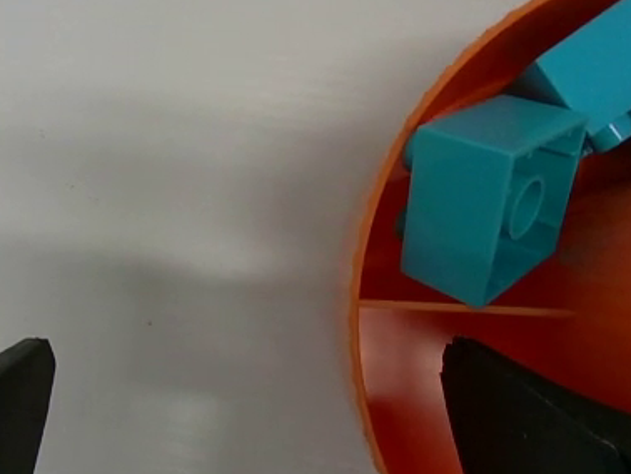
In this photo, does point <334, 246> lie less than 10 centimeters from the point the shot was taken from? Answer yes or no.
No.
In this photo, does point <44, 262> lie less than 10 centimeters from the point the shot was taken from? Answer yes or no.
No.
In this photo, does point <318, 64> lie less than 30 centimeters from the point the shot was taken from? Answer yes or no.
Yes.
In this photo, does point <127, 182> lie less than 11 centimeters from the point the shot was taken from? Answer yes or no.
No.
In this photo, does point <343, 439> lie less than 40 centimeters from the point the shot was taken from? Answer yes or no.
Yes.
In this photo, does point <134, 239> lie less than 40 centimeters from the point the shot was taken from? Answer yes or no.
Yes.
